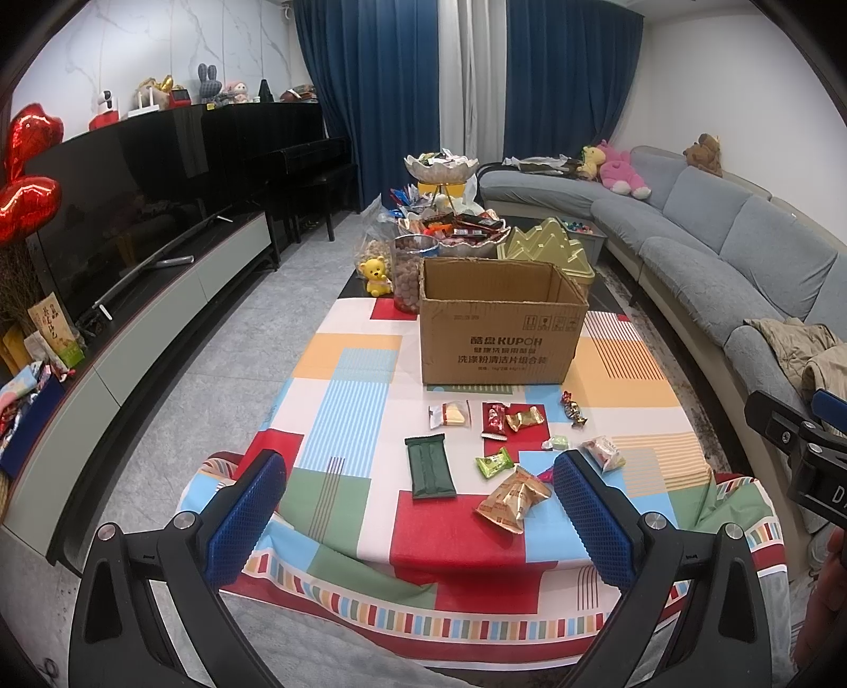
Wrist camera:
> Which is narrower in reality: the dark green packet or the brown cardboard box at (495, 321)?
dark green packet
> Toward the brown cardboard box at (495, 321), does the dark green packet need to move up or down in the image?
up
